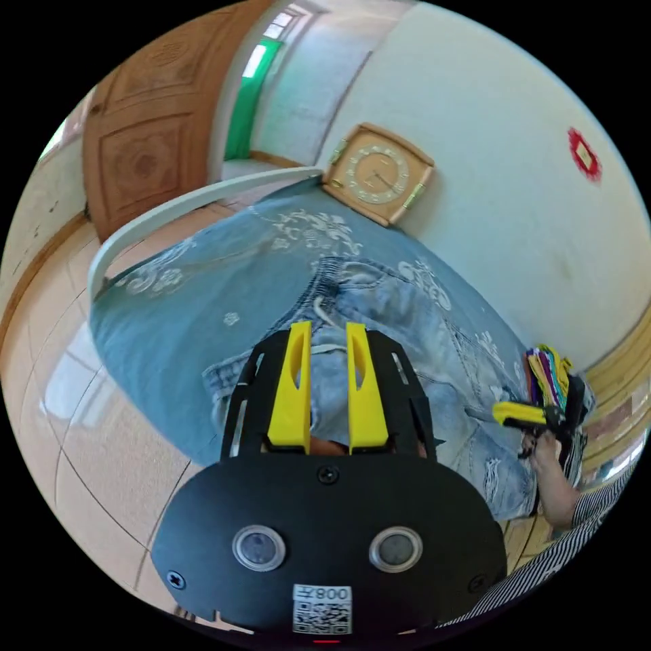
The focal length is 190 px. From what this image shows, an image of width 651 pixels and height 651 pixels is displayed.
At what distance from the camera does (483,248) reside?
2.506 ft

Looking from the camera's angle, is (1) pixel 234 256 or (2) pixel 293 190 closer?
(1) pixel 234 256

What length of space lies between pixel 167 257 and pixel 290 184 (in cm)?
58.6

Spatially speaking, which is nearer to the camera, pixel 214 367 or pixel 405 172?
pixel 214 367

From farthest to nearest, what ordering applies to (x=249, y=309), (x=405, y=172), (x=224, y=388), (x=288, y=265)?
(x=405, y=172)
(x=288, y=265)
(x=249, y=309)
(x=224, y=388)

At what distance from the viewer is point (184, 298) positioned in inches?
12.19

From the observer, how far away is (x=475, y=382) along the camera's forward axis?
526 mm

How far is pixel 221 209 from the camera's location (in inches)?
56.51

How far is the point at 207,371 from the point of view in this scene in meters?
0.27

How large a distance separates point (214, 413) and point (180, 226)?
5.726ft

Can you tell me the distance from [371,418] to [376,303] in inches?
16.62

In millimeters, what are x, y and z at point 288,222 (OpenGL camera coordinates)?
(-126, 351, -555)

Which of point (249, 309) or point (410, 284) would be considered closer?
point (249, 309)

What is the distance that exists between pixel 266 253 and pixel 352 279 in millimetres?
231

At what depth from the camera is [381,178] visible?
0.71 metres

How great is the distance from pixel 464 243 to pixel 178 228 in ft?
6.71

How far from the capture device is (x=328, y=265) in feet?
1.54

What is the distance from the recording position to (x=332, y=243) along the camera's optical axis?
589 mm

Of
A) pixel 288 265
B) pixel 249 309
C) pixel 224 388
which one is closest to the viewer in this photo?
pixel 224 388

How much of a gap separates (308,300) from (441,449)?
1.509 feet

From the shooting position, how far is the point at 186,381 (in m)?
0.25

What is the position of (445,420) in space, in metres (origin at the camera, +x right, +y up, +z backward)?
(0.279, -0.212, -0.371)

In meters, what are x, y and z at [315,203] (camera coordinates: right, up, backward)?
(-0.049, 0.540, -0.700)
